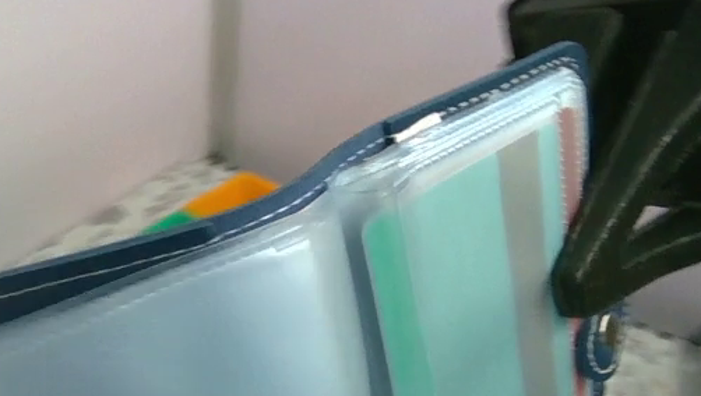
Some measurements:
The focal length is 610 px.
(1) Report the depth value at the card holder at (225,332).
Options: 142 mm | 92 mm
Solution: 92 mm
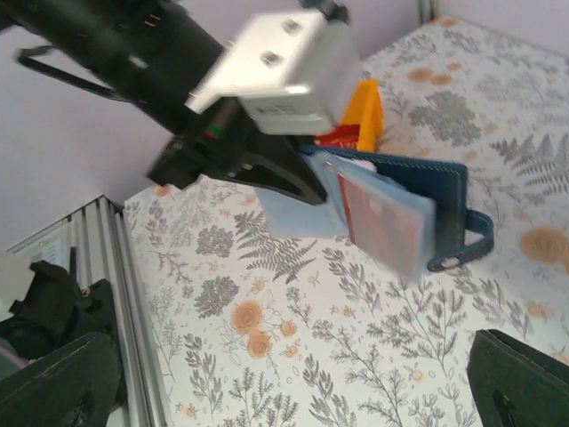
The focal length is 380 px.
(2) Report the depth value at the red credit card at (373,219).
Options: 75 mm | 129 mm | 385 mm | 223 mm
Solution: 223 mm
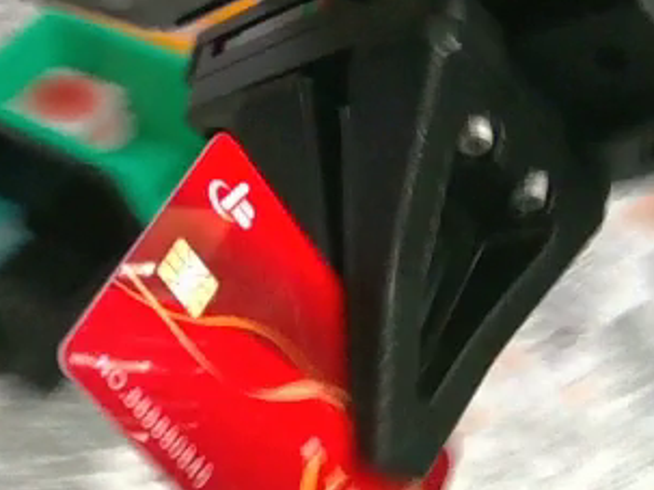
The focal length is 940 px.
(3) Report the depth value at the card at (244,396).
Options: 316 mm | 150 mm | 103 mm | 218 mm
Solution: 150 mm
